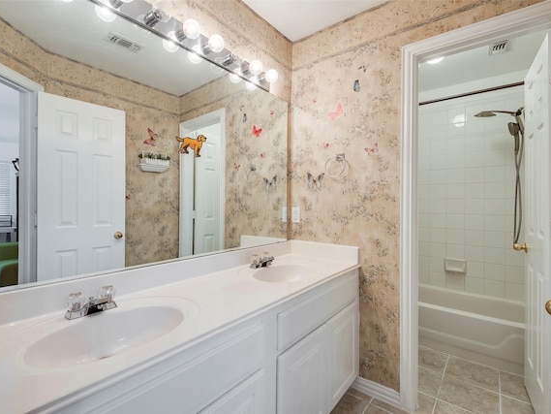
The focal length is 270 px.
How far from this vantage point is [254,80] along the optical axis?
179 cm

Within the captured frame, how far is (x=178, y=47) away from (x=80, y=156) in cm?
73

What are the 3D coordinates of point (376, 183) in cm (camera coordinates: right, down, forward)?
(62, -14, 170)

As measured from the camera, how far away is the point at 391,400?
1.64m

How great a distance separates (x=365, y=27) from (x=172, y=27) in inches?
46.9

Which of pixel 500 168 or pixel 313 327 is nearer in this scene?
pixel 313 327

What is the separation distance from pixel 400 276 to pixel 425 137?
198 centimetres

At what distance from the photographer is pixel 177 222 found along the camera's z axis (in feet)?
4.49

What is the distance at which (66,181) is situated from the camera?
994 millimetres

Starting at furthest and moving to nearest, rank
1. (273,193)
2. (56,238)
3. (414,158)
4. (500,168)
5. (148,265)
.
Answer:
(500,168) > (273,193) > (414,158) > (148,265) > (56,238)

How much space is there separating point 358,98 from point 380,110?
0.56 ft

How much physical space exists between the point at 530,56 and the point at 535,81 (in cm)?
97

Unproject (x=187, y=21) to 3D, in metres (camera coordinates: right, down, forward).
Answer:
(-0.42, -0.89, 1.30)

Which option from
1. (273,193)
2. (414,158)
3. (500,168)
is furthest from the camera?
(500,168)

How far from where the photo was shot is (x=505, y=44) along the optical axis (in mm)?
1981

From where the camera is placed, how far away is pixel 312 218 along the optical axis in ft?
6.56

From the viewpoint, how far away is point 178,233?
1370 mm

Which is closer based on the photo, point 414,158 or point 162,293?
point 162,293

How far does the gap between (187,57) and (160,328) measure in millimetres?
1284

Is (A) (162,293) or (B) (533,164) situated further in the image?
(B) (533,164)

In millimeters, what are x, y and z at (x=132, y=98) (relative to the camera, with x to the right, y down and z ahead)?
(-632, -476, 1189)

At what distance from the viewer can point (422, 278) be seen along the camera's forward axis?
2.96 meters

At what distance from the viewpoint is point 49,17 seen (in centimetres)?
96
